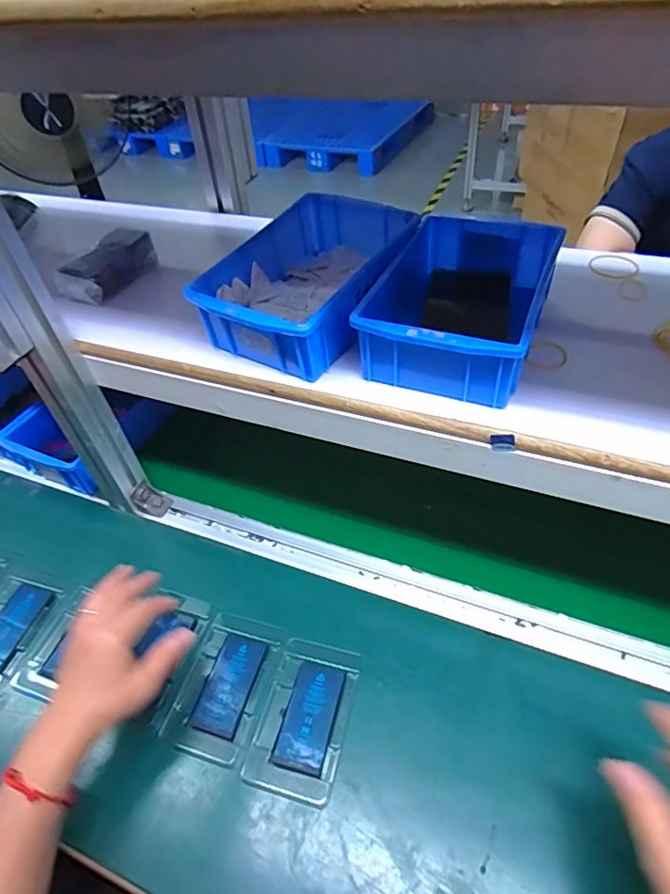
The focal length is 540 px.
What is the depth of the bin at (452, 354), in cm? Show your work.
Opposite edges: (350, 314), (528, 353)
True size ≈ 15.8 cm
Size in the image = √((528 - 350)² + (353 - 314)²) = 182 px
Distance = focal length × true size / size in the image = 540 × 15.8 / 182 = 46.9 cm
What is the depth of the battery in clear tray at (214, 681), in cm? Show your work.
Opposite edges: (252, 621), (195, 756)
True size ≈ 14.0 cm
Size in the image = √((252 - 195)² + (756 - 621)²) = 147 px
Distance = focal length × true size / size in the image = 540 × 14.0 / 147 = 51.4 cm
